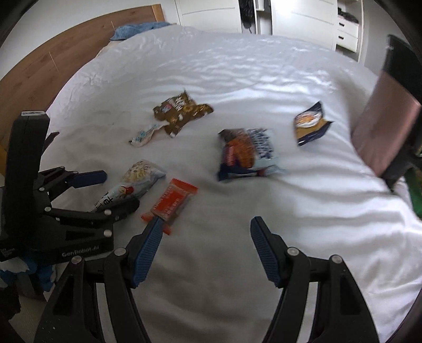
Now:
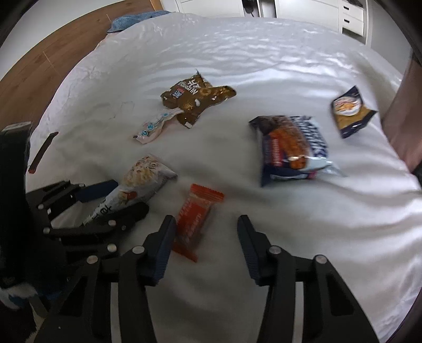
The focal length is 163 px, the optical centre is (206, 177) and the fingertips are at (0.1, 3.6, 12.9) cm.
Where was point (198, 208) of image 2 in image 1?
[177, 194]
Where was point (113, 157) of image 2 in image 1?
[111, 158]
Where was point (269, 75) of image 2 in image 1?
[245, 94]
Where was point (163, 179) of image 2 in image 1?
[154, 178]
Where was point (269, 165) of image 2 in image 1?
[224, 165]
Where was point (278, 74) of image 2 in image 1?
[252, 93]
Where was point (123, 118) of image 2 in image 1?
[121, 125]
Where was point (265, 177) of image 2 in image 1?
[221, 174]
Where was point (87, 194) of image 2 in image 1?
[81, 181]
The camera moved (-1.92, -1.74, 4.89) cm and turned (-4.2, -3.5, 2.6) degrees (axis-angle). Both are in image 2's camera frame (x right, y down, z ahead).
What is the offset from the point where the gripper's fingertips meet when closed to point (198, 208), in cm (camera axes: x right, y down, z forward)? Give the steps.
Match in image 1: (177, 194)
Lens distortion: small
Without the rotation = (177, 194) rotated by (4.2, 3.5, -2.6) degrees = (188, 183)
Disparity in y = 183 - 208 = -25 px
Pixels from centre = 183 - 177 = 6 px
Depth = (focal length * move down - pixels from centre * move ahead) / disparity = (163 * (-1.74) - 6 * 4.89) / (-25) = (-283.62 - 29.34) / (-25) = -312.96 / (-25) = 12.5 cm
Right of the camera = (x - centre x) * depth / focal length = (198 - 206) * 12.5 / 163 = -0.6 cm
Down from the camera = (y - centre y) * depth / focal length = (208 - 177) * 12.5 / 163 = 2.4 cm
Offset = (right, down, depth) - fingertips = (-0.6, 2.4, 12.5) - (0.1, 3.6, 12.9) = (-0.7, -1.2, -0.4) cm
Is that point where the fingertips would close? maybe
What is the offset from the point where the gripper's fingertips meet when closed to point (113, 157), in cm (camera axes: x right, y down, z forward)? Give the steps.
Match in image 1: (111, 158)
Lens distortion: too large to triangulate
Depth ~ 18.5 cm
Right of the camera ~ -12.0 cm
Down from the camera ~ -2.5 cm
Offset = (right, down, depth) - fingertips = (-12.0, -2.5, 18.5) - (0.1, 3.6, 12.9) = (-12.1, -6.1, 5.6) cm
Is that point where the fingertips would close? no
